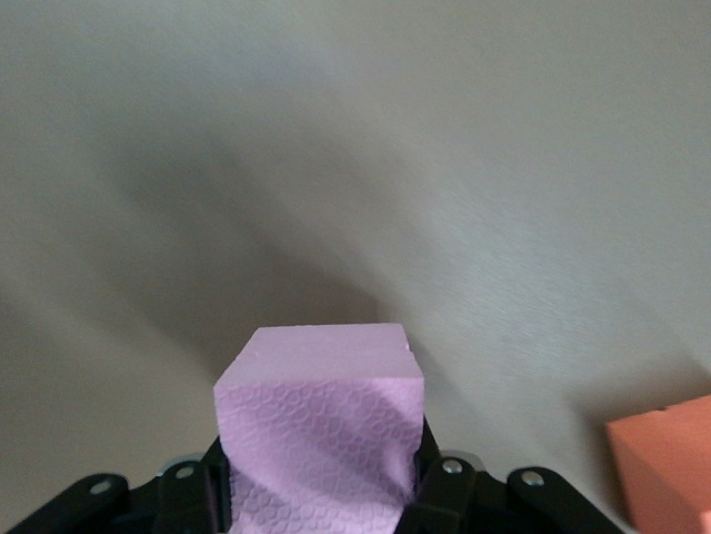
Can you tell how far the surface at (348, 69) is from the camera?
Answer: About 18.7 cm.
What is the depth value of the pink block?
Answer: About 11.8 cm.
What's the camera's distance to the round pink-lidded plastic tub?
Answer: Not found.
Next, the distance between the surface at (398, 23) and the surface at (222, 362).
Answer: About 17.2 cm.
